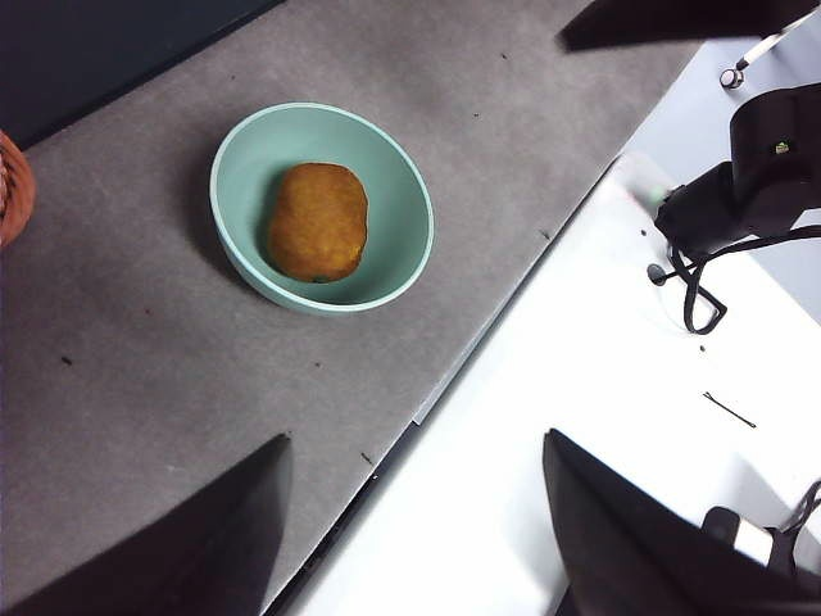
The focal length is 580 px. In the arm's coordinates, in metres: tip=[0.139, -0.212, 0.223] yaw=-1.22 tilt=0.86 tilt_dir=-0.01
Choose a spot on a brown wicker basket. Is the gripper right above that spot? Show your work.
Brown wicker basket: at (16, 172)
Going straight down, the gripper lands at: (269, 522)
Gap right in the picture ≈ -0.128 m
Gap up in the picture ≈ 0.126 m
Picture right, in the arm's axes = (cos(yaw), sin(yaw)) = (cos(-1.22), sin(-1.22)) = (0.344, -0.939)
Picture up, in the arm's axes = (-sin(yaw), cos(yaw)) = (0.939, 0.344)
Move = gap right × picture right + gap up × picture up = -0.128 × (0.344, -0.939) + 0.126 × (0.939, 0.344) = (0.074, 0.164) m
New position = tip + move = (0.139, -0.212) + (0.074, 0.164) = (0.213, -0.048) m
Distance to move = √(0.074² + 0.164²) = 0.180 m
Lined up (within 0.02 m)? 0.180 ≥ 0.02, so no
